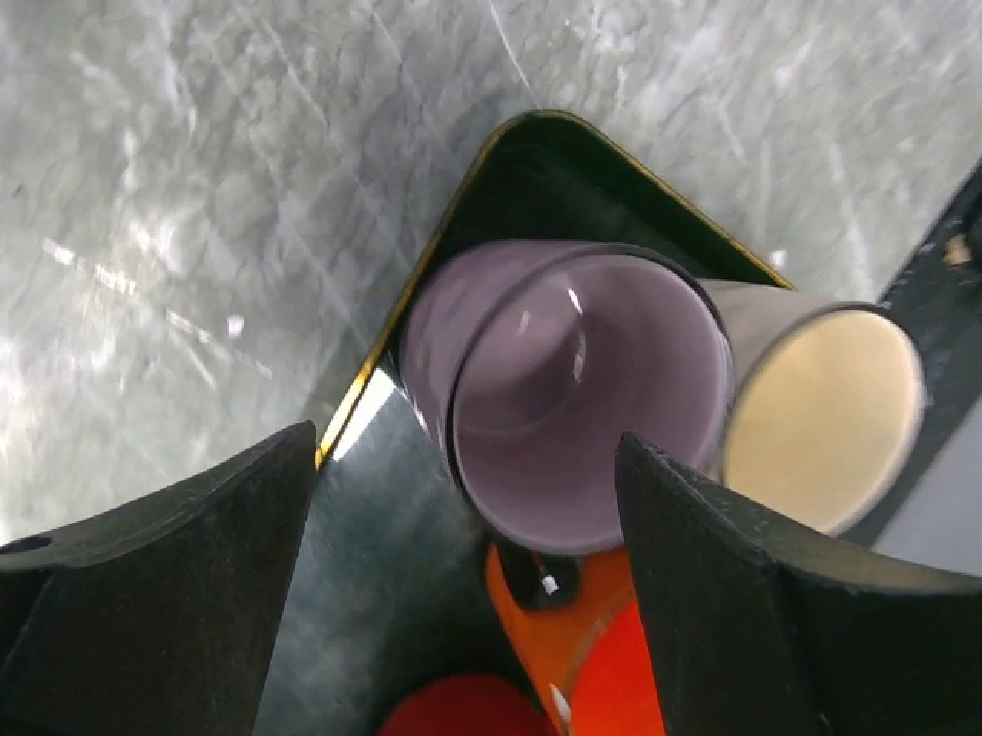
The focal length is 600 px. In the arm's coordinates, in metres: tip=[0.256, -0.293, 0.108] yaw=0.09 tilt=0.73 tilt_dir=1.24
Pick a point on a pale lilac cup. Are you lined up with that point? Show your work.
Pale lilac cup: pixel (547, 348)
Going straight down, the gripper lands at: (458, 436)
Offset right in the image ≈ 0.059 m
Offset up in the image ≈ 0.007 m
Image right, in the arm's axes = (cos(yaw), sin(yaw)) = (cos(0.09), sin(0.09)) = (0.996, 0.090)
Image up, in the arm's axes = (-sin(yaw), cos(yaw)) = (-0.090, 0.996)
Move = offset right · image right + offset up · image up = 0.059 · (0.996, 0.090) + 0.007 · (-0.090, 0.996) = (0.058, 0.012) m
Target = tip + move = (0.256, -0.293) + (0.058, 0.012) = (0.314, -0.281) m
Length of the move = √(0.058² + 0.012²) = 0.059 m
Lined up (within 0.02 m)? 0.059 ≥ 0.02, so no
